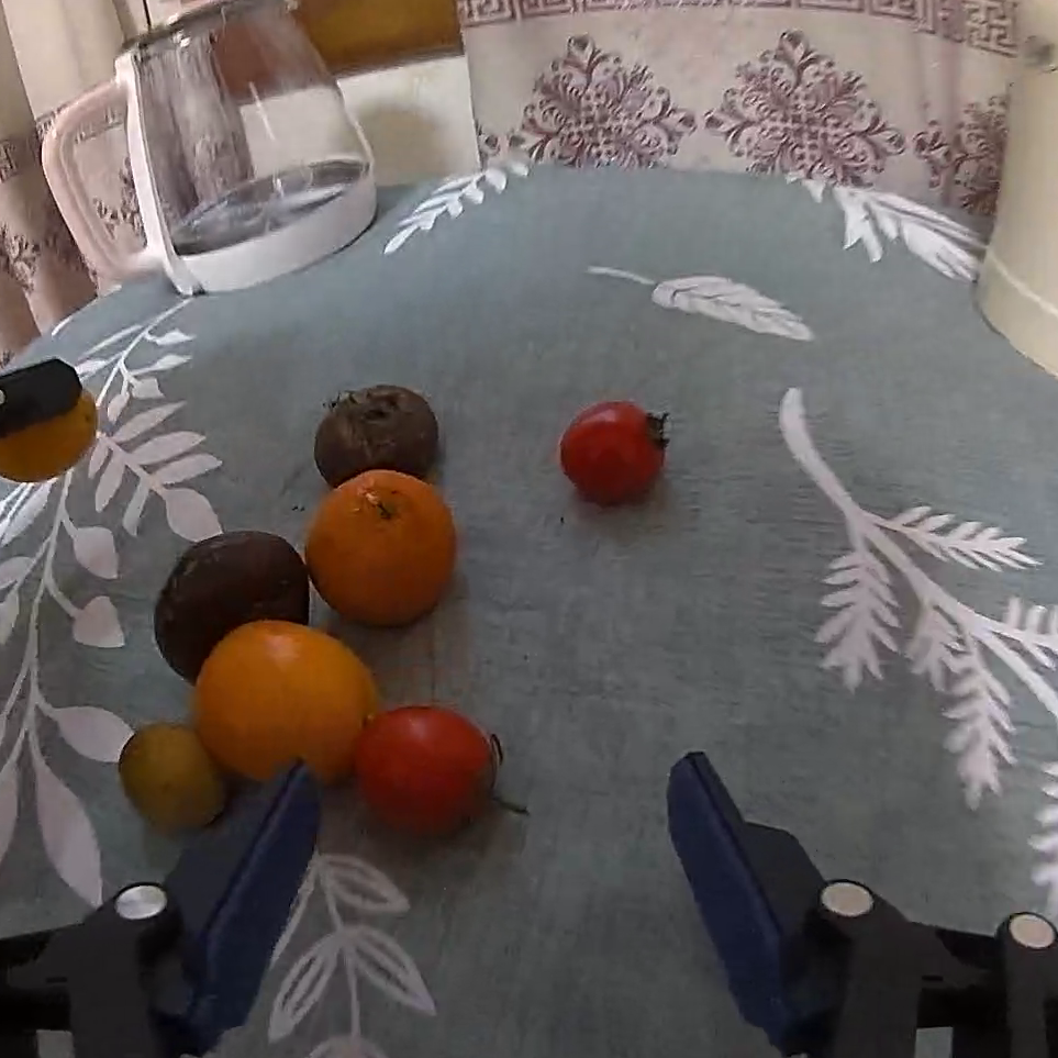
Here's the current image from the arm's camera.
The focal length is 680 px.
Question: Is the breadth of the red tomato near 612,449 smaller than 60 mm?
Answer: yes

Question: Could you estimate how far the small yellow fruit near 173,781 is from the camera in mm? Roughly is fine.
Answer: 132 mm

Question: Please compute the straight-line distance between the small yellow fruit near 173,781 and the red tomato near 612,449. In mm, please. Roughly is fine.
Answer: 137 mm

